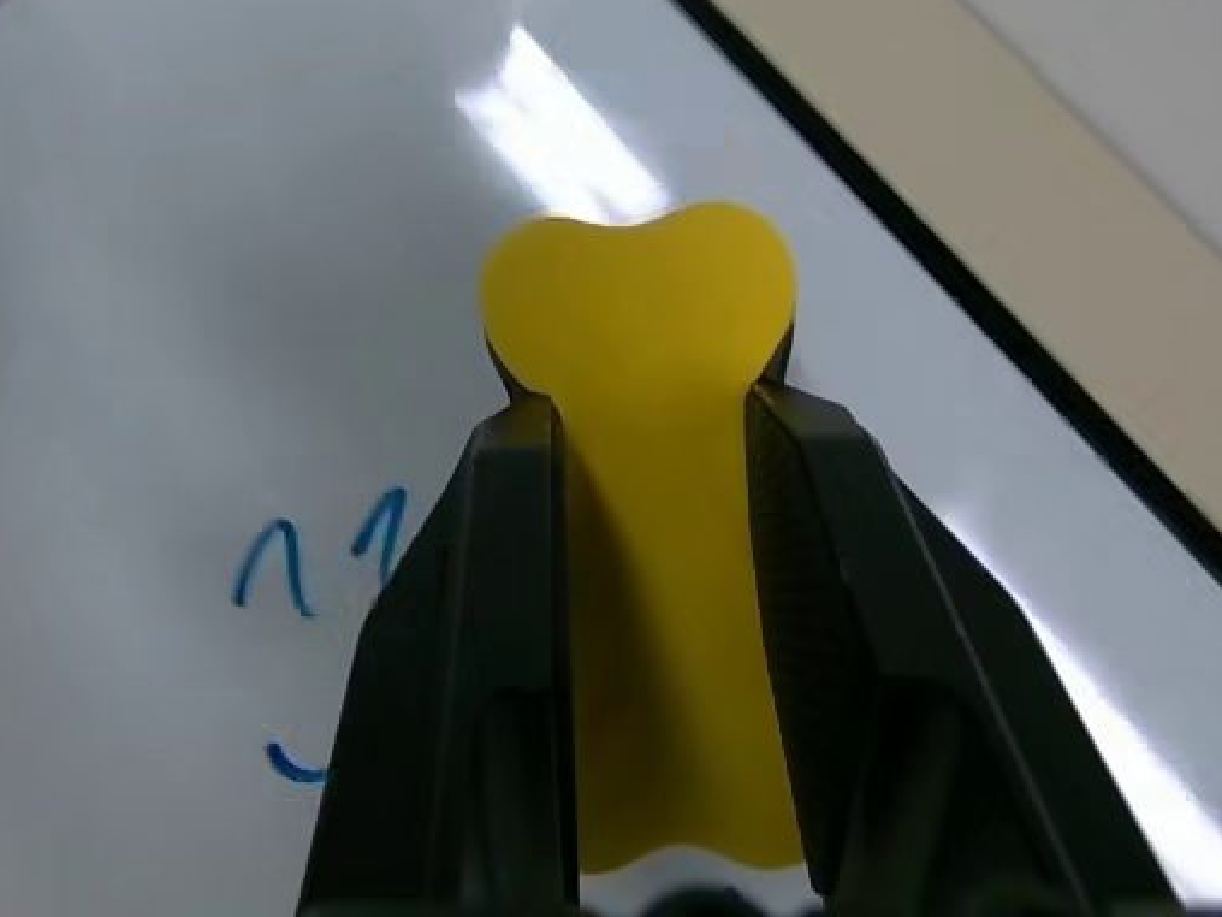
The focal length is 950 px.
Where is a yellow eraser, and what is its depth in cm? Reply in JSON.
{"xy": [648, 326], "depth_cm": 10.1}
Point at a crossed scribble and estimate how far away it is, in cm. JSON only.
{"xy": [386, 513], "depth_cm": 16.6}
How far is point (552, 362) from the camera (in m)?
0.10
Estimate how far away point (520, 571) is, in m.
0.07
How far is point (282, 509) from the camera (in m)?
0.17
